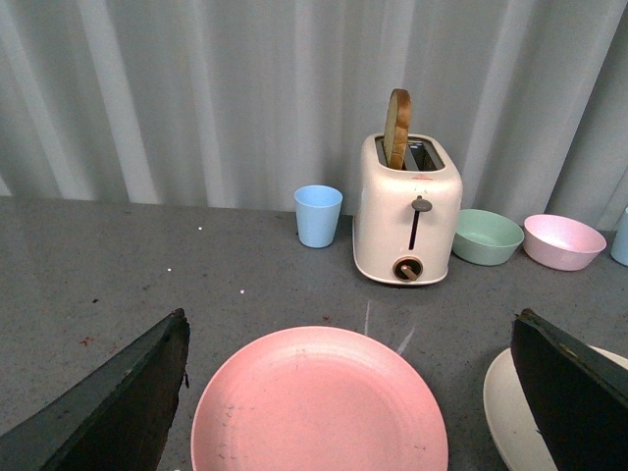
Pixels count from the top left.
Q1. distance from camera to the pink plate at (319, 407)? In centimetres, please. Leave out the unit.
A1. 39.6

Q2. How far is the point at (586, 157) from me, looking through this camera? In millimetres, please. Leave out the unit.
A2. 664

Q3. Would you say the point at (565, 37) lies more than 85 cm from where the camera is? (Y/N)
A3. N

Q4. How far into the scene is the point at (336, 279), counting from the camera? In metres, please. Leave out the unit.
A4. 0.575

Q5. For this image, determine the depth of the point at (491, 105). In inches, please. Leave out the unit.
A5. 25.0

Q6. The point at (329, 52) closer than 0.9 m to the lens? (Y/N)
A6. Y

